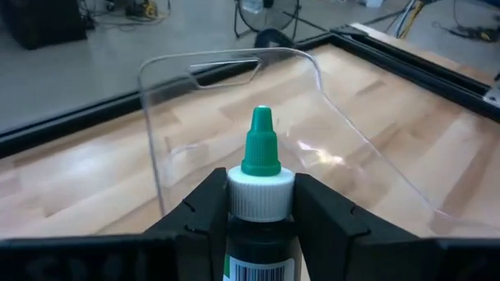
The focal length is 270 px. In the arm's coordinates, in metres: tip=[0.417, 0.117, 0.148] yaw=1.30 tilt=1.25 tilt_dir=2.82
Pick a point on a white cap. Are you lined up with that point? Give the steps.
White cap: pixel (260, 194)
Going straight down, the gripper lands at: (263, 182)
Gap right in the image ≈ -0.004 m
Gap up in the image ≈ -0.014 m
Image right, in the arm's axes = (cos(yaw), sin(yaw)) = (cos(1.30), sin(1.30)) = (0.267, 0.964)
Image up, in the arm's axes = (-sin(yaw), cos(yaw)) = (-0.964, 0.267)
Move = gap right · image right + gap up · image up = -0.004 · (0.267, 0.964) + (-0.014) · (-0.964, 0.267) = (0.012, -0.008) m
New position = tip + move = (0.417, 0.117) + (0.012, -0.008) = (0.429, 0.109) m
Distance to move = √(0.012² + (-0.008)²) = 0.014 m
Lined up (within 0.02 m)? 0.014 < 0.02, so yes
